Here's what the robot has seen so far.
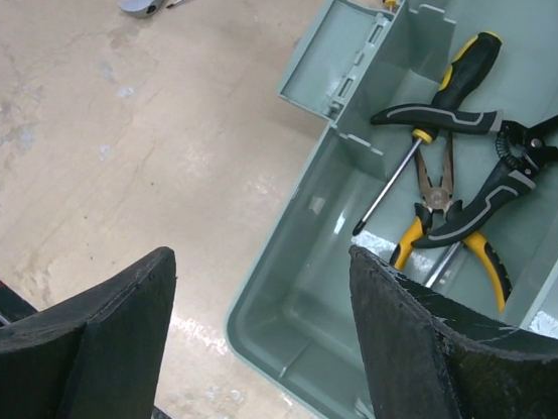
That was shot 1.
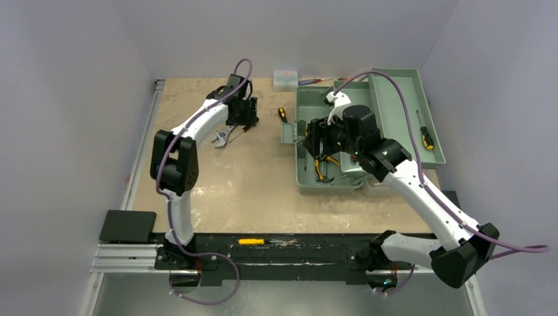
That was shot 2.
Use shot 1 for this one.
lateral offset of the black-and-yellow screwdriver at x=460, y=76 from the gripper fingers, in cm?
16.0 right
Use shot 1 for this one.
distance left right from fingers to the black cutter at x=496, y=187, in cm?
17.8 right
